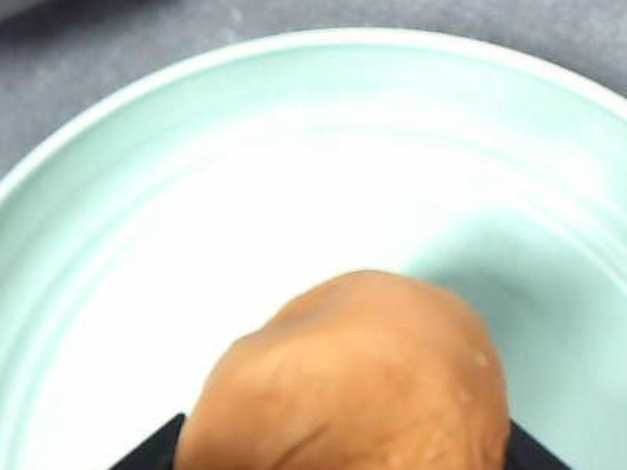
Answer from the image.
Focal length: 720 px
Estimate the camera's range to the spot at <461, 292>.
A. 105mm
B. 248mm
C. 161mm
C.
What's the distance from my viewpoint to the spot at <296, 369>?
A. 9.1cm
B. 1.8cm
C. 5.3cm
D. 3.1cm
A.
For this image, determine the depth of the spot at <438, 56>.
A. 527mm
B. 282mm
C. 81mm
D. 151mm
D.
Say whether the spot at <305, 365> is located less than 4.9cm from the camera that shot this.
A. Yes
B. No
B.
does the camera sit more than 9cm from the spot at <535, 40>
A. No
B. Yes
B.
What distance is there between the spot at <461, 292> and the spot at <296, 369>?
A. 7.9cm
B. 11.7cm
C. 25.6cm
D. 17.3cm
A.
